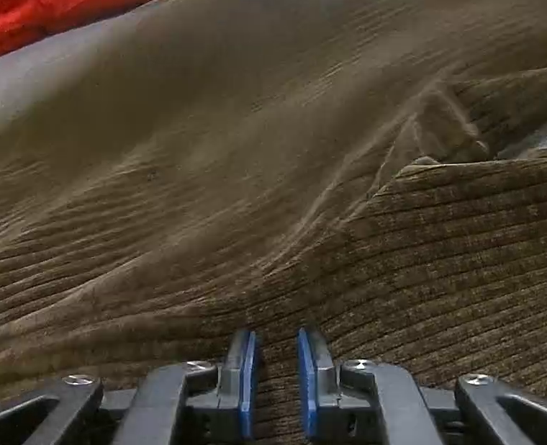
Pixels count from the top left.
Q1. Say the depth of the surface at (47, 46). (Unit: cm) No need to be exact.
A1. 67 centimetres.

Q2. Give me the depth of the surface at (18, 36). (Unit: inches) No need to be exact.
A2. 28 inches.

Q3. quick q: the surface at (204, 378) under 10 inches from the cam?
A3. Yes.

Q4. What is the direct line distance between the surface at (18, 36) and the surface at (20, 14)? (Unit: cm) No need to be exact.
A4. 4 centimetres.

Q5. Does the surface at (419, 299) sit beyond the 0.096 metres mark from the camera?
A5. Yes.

